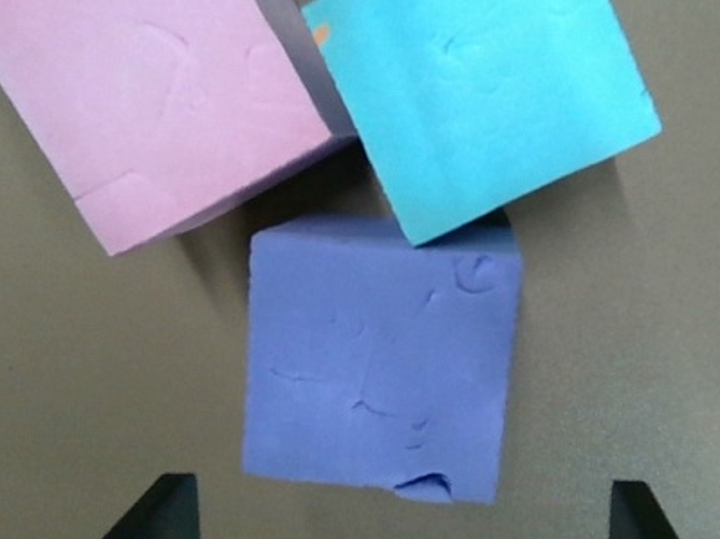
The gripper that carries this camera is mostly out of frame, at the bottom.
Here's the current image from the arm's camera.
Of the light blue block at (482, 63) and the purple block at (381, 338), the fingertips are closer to the purple block.
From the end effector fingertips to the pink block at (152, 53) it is twelve centimetres.
